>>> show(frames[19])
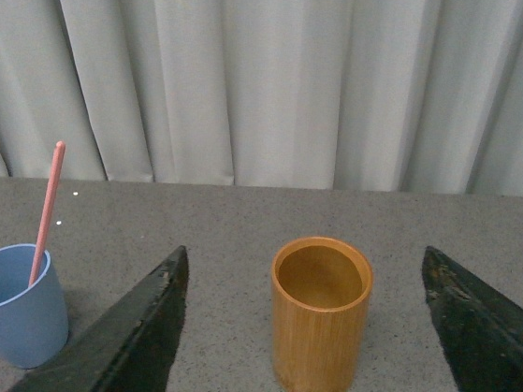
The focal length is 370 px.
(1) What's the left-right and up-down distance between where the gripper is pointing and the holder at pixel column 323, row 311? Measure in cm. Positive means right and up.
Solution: +3, -17
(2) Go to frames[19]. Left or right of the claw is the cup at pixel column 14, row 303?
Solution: left
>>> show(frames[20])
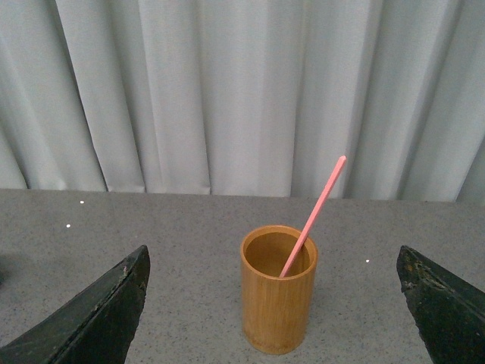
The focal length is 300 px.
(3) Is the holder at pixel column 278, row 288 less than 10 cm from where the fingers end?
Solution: No
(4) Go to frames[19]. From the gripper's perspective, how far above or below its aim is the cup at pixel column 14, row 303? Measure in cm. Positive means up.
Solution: -19
